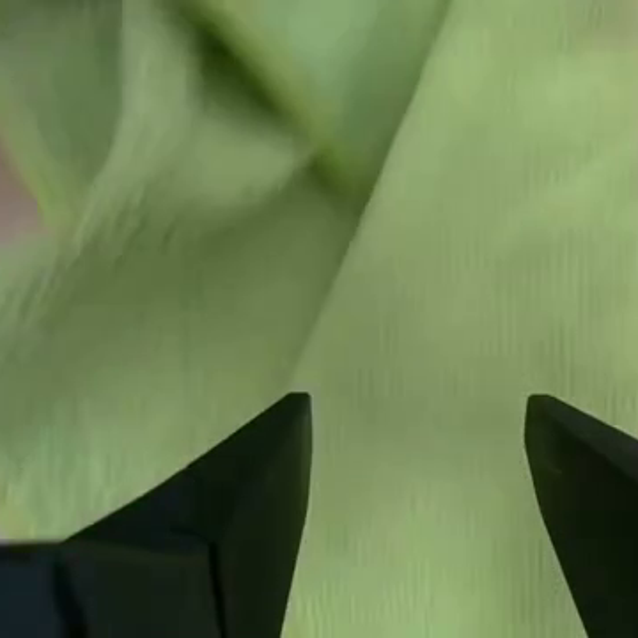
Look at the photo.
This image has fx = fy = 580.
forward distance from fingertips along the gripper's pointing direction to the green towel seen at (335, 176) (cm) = 4
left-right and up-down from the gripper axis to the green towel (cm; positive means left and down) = +2, -4
